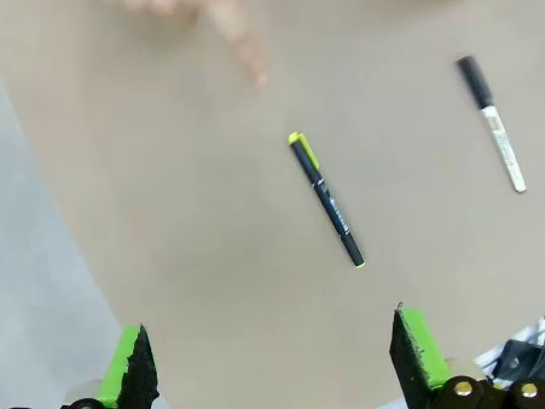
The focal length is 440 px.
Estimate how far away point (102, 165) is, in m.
0.40
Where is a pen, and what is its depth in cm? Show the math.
Pixel: (328, 199)
Edges: (292, 133), (363, 265)
Span in pixels = √((363 − 292)² + (265 − 133)²) = 150 px
Actual span ≈ 13.4 cm
Depth = focal length × actual span / span in pixels = 440 × 13.4 / 150 = 39.3 cm
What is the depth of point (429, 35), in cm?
36.2
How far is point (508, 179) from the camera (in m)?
0.37
